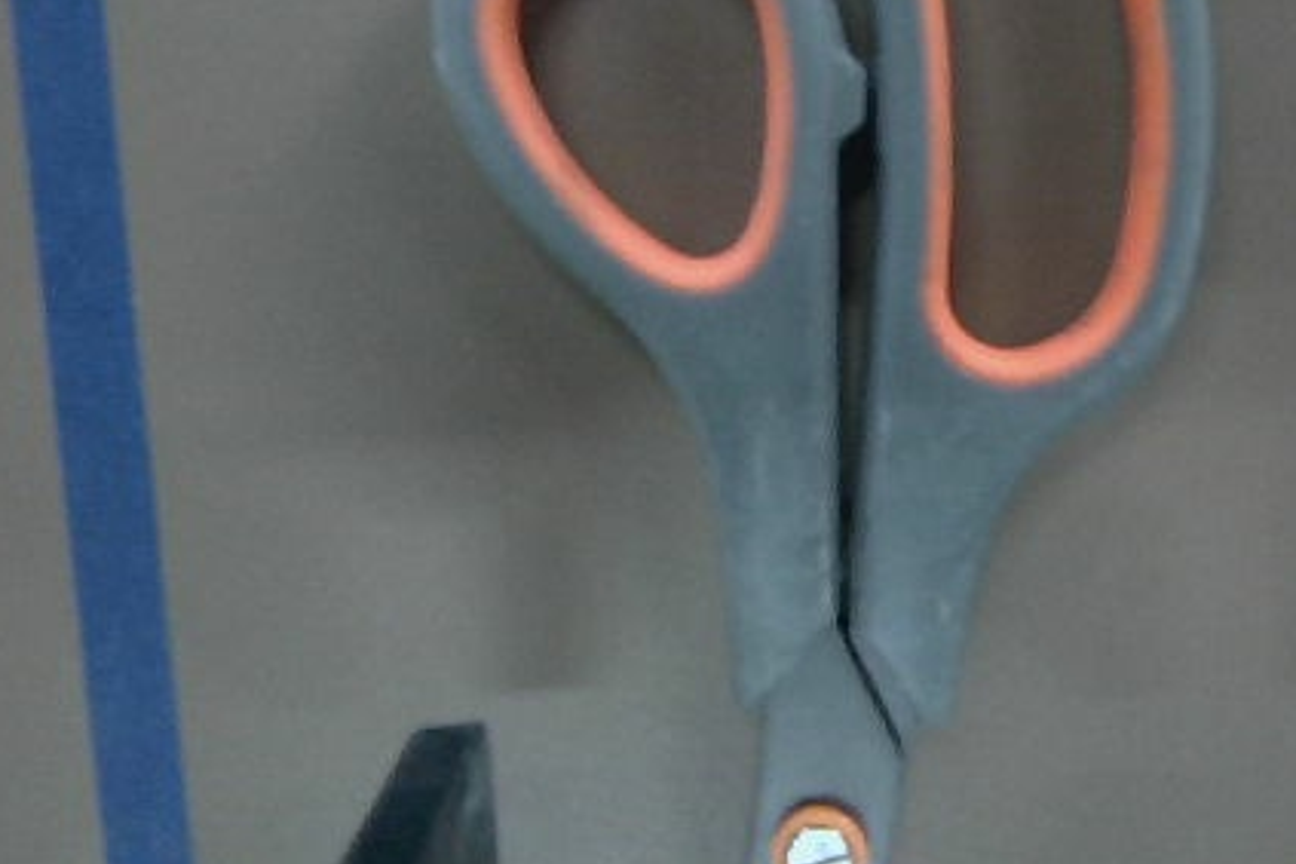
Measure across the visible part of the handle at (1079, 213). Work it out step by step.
Real size ≈ 3.4 cm
Edges: (885, 214), (1203, 213)
Apparent size = √((1203 − 885)² + (214 − 213)²) = 318 px
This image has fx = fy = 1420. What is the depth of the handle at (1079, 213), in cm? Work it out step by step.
Depth = focal length × real size / apparent size = 1420 × 3.4 / 318 = 15.2 cm
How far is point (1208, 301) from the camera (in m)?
0.158
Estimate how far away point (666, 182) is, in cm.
15.5
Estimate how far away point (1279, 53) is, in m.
0.155
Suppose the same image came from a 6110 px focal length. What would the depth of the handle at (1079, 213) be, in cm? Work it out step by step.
Depth = focal length × real size / apparent size = 6110 × 3.4 / 318 = 65.3 cm
